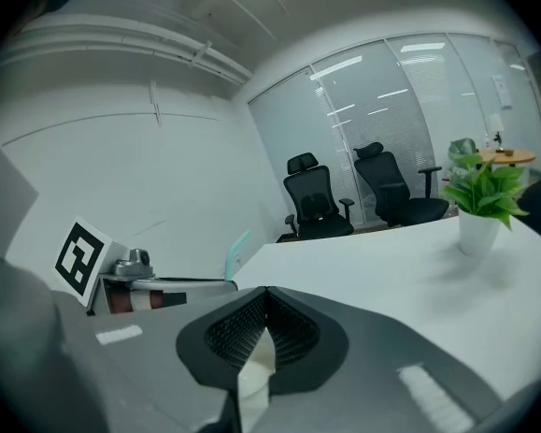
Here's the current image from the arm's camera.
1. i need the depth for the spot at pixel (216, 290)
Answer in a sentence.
Along the camera's viewing axis, the spot at pixel (216, 290) is 0.13 m out.
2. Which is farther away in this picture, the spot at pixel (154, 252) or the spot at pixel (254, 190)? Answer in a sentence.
In this photo, of the spot at pixel (154, 252) and the spot at pixel (254, 190), the more distant one is the spot at pixel (254, 190).
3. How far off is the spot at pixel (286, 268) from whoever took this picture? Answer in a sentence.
The spot at pixel (286, 268) appears at a camera distance of 0.39 m.
